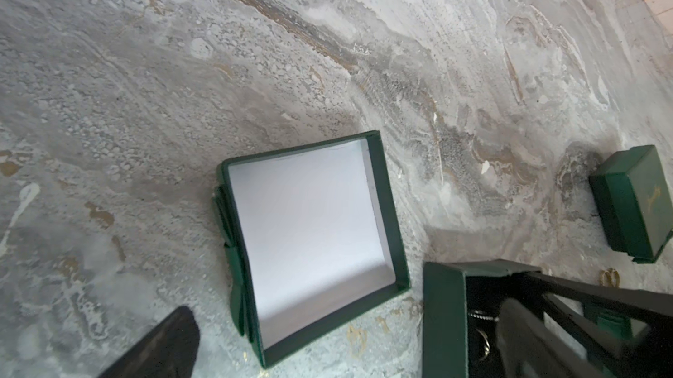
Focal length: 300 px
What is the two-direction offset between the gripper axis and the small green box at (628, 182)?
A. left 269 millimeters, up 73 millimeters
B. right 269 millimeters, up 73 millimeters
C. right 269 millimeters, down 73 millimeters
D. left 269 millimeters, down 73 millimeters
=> C
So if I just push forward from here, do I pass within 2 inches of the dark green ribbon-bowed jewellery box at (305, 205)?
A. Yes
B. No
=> A
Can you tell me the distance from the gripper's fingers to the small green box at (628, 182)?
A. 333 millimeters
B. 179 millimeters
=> A
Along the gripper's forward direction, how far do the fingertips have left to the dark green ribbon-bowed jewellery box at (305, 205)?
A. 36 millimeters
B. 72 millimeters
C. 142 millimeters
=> B
